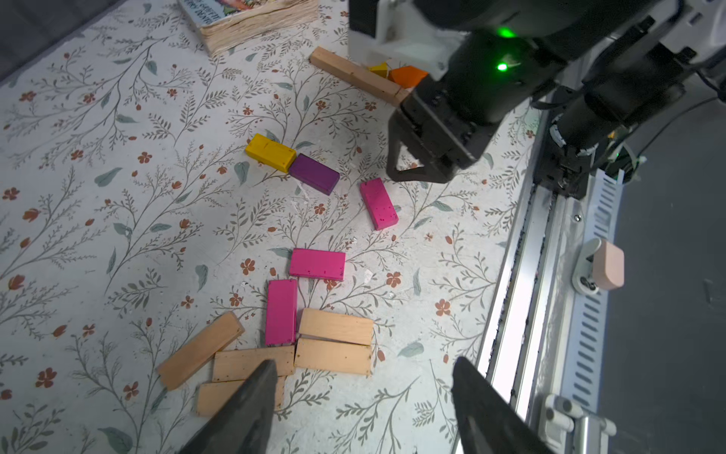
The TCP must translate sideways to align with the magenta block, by 8.4 cm to the left.
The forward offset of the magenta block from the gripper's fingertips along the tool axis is 13.2 cm.
